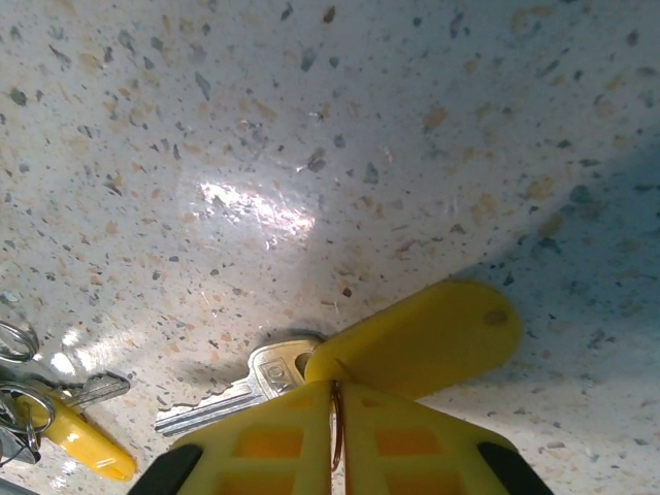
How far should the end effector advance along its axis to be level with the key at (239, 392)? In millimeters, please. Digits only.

12

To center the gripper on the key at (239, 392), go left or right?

left

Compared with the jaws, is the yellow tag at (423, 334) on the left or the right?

right

